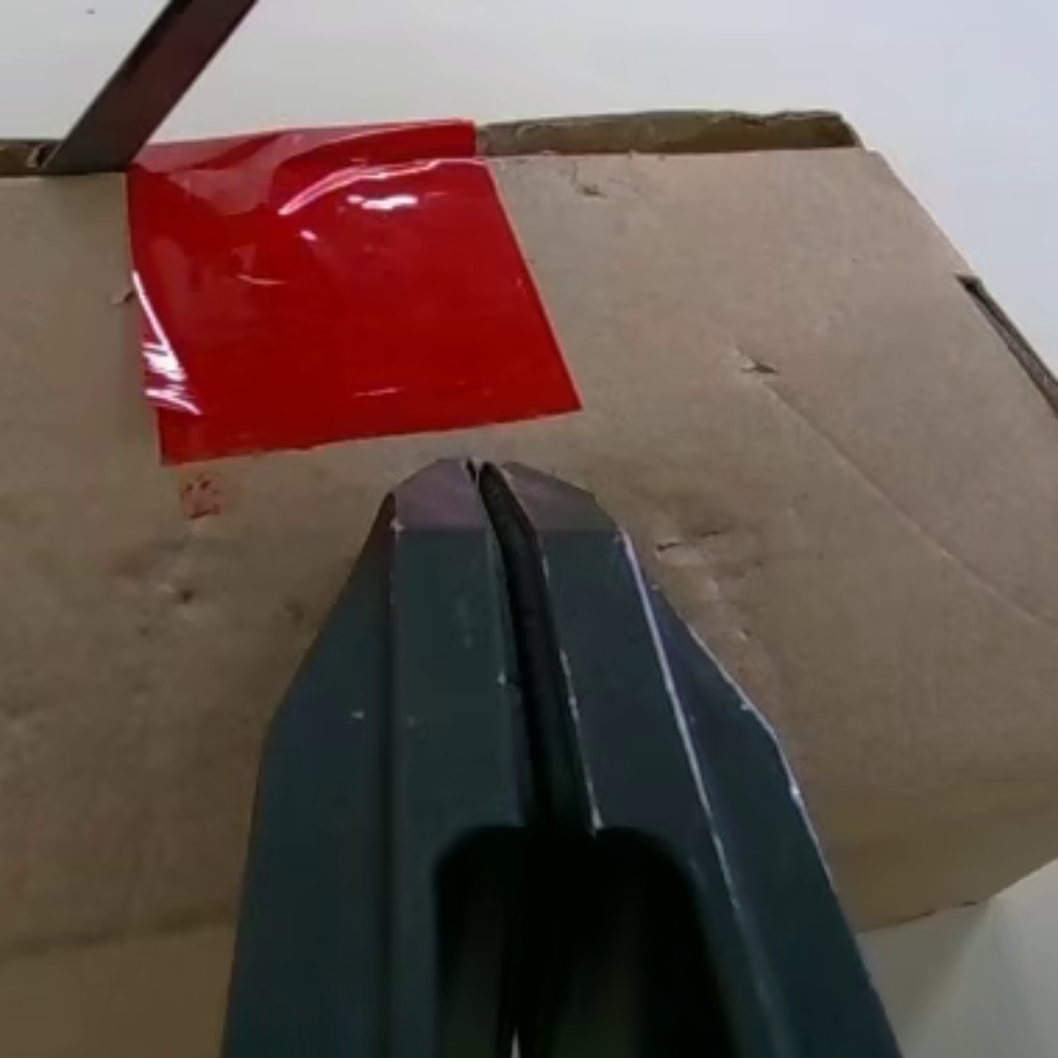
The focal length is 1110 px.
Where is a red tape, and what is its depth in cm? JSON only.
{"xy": [335, 288], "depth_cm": 12.2}
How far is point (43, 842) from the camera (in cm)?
8.2
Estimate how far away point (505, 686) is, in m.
0.063
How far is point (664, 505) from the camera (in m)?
0.107
